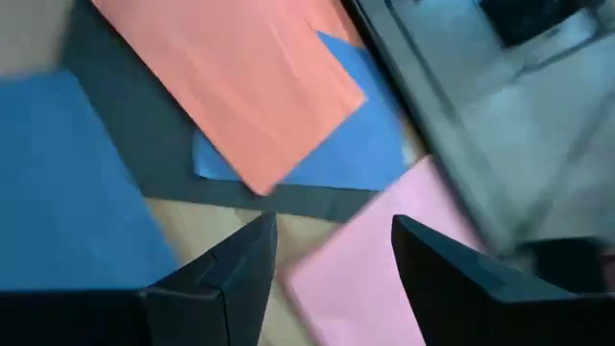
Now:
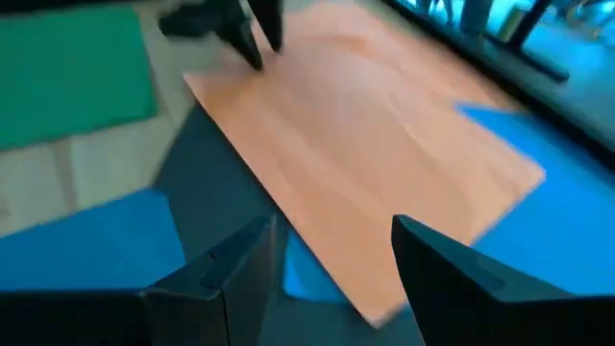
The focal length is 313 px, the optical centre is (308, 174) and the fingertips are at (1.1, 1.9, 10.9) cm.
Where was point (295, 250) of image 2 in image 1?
[203, 146]
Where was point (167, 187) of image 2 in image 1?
[76, 70]
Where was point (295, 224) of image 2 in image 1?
[201, 127]
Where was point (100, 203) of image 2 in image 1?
[9, 74]
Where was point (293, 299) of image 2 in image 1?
[204, 178]
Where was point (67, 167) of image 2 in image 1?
out of view
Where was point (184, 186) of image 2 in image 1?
[94, 75]
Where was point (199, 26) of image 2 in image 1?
out of view
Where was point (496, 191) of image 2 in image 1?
[335, 112]
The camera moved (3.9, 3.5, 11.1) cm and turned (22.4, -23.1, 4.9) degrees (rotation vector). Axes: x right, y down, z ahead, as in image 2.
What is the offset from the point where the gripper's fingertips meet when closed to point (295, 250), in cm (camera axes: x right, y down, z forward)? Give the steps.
In image 1: (203, 146)
Lens distortion: small
With the camera's turn undone = (203, 146) rotated by (-22.4, 23.1, -4.9) degrees = (336, 275)
Shift in x = 336 - 295 = 41 px
Pixels from centre = 336 - 308 = 28 px
Depth = (focal length × move right - pixels from centre × move ahead) / shift = (313 × 3.9 - 28 × 11.1) / 41 = (1220.7 - 310.8) / 41 = 909.9 / 41 = 22.2 cm
Right of the camera = (x - centre x) × depth / focal length = (295 - 308) × 22.2 / 313 = -0.9 cm
Down from the camera = (y - centre y) × depth / focal length = (250 - 174) × 22.2 / 313 = 5.4 cm
Offset = (right, down, depth) - fingertips = (-0.9, 5.4, 22.2) - (1.1, 1.9, 10.9) = (-2.0, 3.5, 11.3) cm
Between the fingers? no
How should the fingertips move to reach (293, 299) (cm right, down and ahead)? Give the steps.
In image 1: (204, 178)
Lens distortion: small
With the camera's turn undone = (204, 178) rotated by (-22.4, 23.1, -4.9) degrees = (338, 310)
Shift in x = 338 - 293 = 45 px
Pixels from centre = 338 - 308 = 30 px
Depth = (focal length × move right - pixels from centre × move ahead) / shift = (313 × 3.9 - 30 × 11.1) / 45 = (1220.7 - 333) / 45 = 887.7 / 45 = 19.7 cm
Right of the camera = (x - centre x) × depth / focal length = (293 - 308) × 19.7 / 313 = -0.9 cm
Down from the camera = (y - centre y) × depth / focal length = (299 - 174) × 19.7 / 313 = 7.9 cm
Offset = (right, down, depth) - fingertips = (-0.9, 7.9, 19.7) - (1.1, 1.9, 10.9) = (-2.0, 6.0, 8.8) cm
Between the fingers? no
